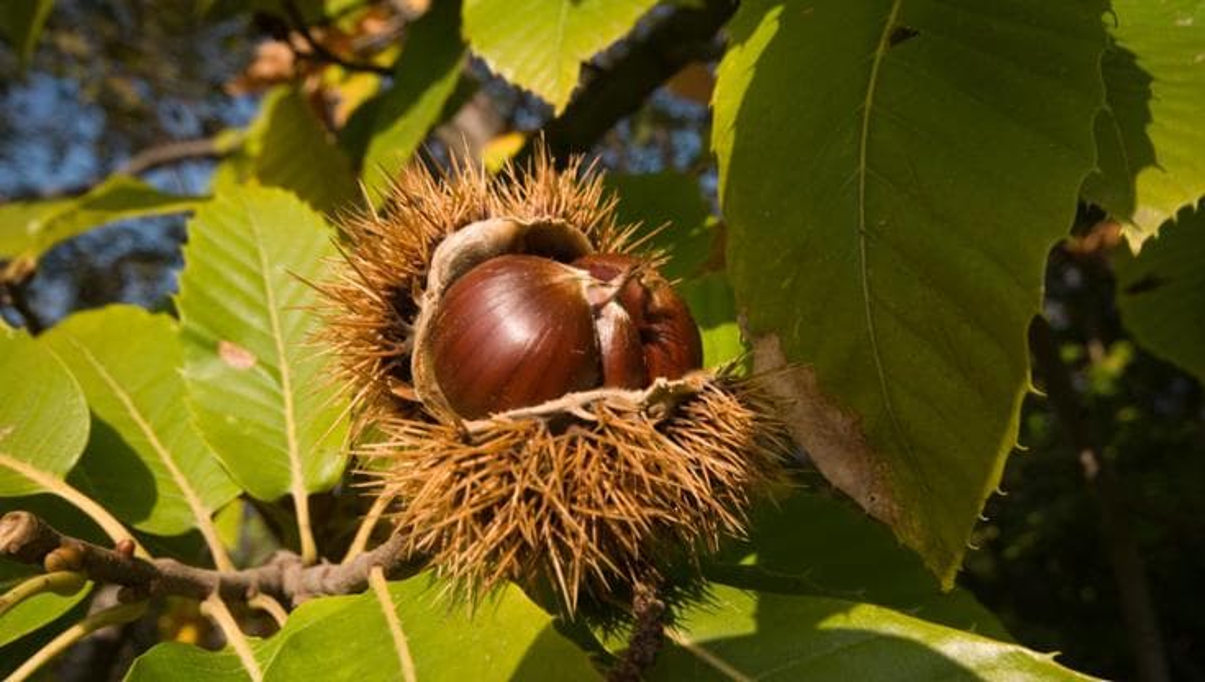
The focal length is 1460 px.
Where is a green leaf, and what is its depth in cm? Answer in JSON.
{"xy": [261, 341], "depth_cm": 31.4}
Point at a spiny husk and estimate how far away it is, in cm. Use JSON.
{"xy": [550, 454], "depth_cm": 22.6}
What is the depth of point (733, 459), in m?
0.231
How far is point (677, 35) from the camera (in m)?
0.392
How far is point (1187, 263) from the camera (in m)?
0.348
